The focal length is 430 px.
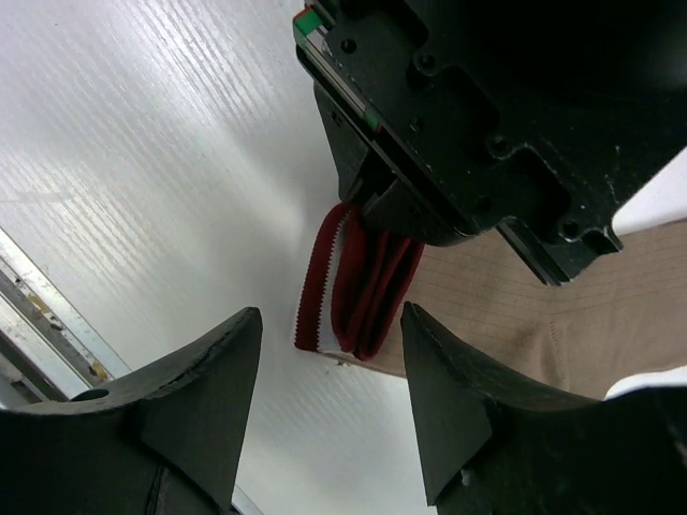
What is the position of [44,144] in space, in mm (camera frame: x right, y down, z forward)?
(-107, -42, 150)

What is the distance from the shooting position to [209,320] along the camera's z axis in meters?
0.170

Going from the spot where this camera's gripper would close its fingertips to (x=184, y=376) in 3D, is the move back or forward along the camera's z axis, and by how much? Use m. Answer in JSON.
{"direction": "back", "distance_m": 0.064}

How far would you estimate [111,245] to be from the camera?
15.8cm

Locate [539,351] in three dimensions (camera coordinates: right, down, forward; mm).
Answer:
(93, 44, 202)

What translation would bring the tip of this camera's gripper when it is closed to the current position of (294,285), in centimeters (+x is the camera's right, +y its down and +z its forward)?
(-1.6, -0.9, 2.8)

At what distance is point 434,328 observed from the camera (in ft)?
0.383

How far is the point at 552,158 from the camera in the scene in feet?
0.256

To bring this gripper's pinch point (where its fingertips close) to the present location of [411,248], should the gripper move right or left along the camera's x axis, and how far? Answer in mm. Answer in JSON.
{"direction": "right", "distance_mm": 31}

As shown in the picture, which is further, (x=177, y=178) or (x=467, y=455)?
(x=177, y=178)

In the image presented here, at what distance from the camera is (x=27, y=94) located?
0.482 ft

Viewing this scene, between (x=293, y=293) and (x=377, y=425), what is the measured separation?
0.073m

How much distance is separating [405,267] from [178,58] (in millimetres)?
117

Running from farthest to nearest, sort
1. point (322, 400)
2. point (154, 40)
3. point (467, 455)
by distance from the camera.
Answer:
point (322, 400), point (154, 40), point (467, 455)

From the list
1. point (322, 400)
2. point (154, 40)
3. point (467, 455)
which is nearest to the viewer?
point (467, 455)

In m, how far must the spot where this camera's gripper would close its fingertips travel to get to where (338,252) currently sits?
0.026

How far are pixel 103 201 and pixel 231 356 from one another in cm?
8.9

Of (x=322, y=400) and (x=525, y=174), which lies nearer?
(x=525, y=174)

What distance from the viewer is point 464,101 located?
82mm

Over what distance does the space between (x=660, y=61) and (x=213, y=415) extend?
0.106 m

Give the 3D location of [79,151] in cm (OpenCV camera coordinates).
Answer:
(-9.7, -4.0, 15.3)

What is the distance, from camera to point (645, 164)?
79mm

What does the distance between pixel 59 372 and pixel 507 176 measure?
0.169 metres

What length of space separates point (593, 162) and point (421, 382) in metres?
0.067

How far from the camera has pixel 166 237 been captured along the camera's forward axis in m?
0.163

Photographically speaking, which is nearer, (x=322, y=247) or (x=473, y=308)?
(x=322, y=247)

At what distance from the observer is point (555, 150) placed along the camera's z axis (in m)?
0.078
